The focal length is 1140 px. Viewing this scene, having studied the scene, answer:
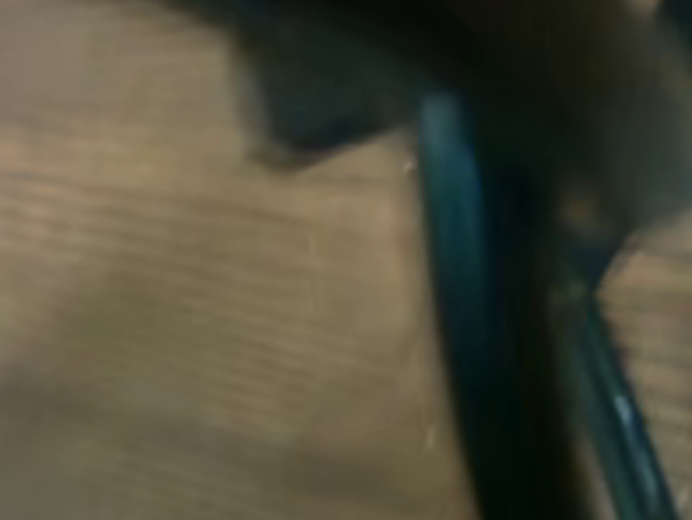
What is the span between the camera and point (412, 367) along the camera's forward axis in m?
0.261

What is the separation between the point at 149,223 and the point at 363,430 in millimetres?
93

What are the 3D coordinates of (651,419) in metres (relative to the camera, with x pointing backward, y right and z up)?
(-0.226, 0.063, -0.033)

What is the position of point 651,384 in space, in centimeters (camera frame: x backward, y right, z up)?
(-22.9, 6.3, -2.6)

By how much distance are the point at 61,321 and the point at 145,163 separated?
0.159 ft

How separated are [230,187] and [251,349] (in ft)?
0.151

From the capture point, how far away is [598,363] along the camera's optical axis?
23.6cm

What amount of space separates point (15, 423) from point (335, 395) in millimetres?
101

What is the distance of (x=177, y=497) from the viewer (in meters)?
0.284

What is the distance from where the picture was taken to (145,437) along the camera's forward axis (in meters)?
0.295

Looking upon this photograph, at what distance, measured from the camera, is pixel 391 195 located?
279 millimetres

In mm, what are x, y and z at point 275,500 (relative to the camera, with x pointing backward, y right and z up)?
(-268, -16, -56)

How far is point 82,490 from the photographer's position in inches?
11.82

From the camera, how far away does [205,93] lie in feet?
1.061

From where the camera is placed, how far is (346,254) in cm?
28.1

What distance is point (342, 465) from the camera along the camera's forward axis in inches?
10.29
